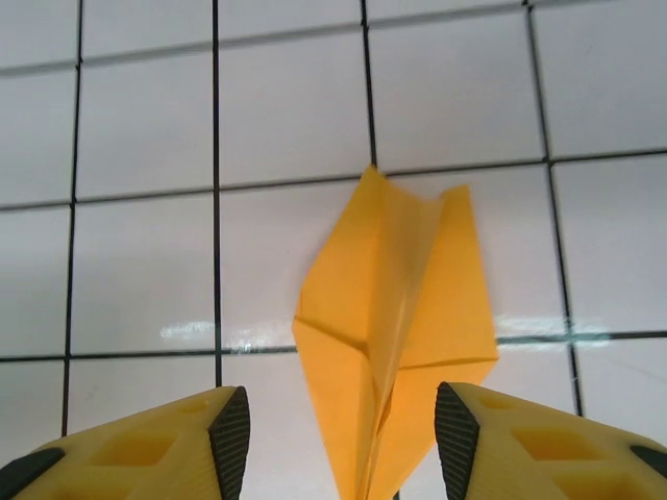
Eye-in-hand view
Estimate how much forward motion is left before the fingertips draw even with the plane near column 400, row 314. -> 12 cm.
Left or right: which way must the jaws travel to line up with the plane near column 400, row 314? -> Right.
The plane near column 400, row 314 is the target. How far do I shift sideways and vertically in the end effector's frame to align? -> 3 cm right, 6 cm down.
